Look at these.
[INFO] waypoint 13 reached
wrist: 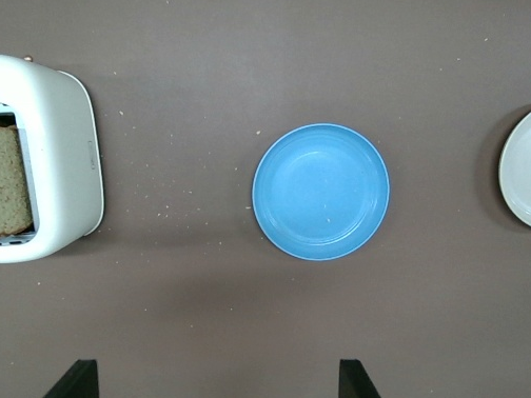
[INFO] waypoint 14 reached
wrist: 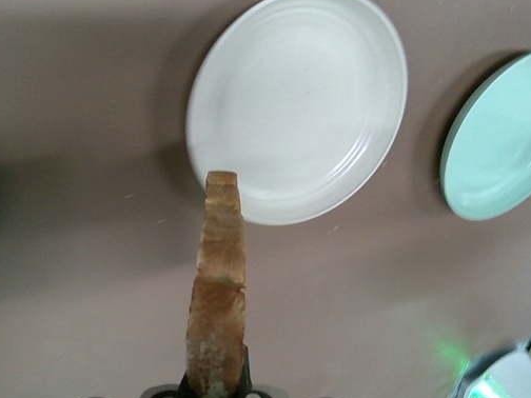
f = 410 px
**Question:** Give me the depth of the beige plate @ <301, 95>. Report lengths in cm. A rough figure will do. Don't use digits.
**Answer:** thirty-five centimetres

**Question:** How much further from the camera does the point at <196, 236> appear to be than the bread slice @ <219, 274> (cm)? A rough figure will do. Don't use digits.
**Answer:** twenty-five centimetres

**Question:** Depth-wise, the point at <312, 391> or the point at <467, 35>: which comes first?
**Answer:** the point at <467, 35>

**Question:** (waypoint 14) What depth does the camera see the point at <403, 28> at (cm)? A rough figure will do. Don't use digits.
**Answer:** thirty-seven centimetres

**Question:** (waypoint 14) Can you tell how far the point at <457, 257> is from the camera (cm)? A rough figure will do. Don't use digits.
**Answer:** fifty-eight centimetres

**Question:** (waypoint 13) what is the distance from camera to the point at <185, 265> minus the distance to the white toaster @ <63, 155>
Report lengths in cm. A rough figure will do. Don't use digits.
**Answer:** seventeen centimetres

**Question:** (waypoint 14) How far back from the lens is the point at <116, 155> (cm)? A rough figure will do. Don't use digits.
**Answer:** thirty-two centimetres

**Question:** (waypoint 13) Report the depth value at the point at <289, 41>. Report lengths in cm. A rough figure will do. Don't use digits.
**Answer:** fifty-eight centimetres

